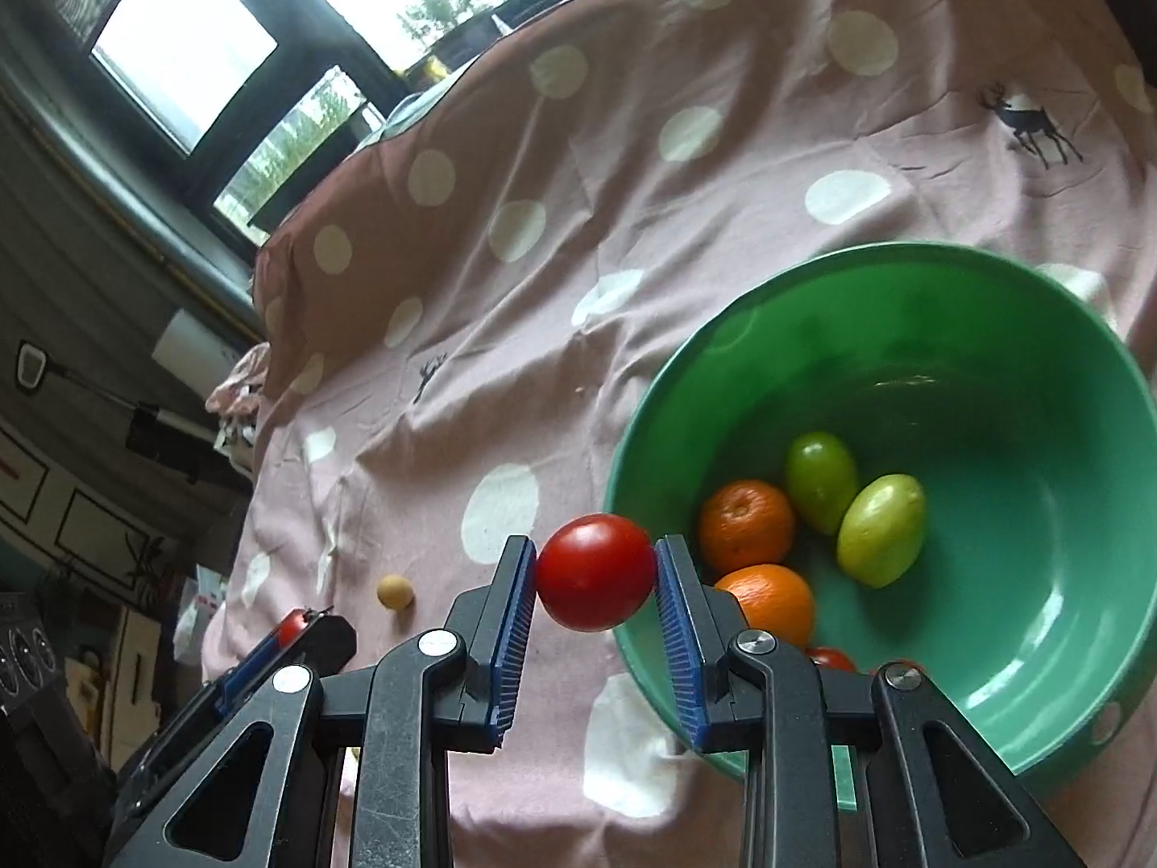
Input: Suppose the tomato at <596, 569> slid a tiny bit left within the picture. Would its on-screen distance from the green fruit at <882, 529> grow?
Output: Yes
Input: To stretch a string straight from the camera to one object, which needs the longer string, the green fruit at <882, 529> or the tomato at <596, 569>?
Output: The green fruit
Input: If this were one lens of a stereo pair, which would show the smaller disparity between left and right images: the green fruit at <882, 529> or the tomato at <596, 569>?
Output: The green fruit
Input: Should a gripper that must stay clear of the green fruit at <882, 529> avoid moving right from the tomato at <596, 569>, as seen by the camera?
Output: Yes
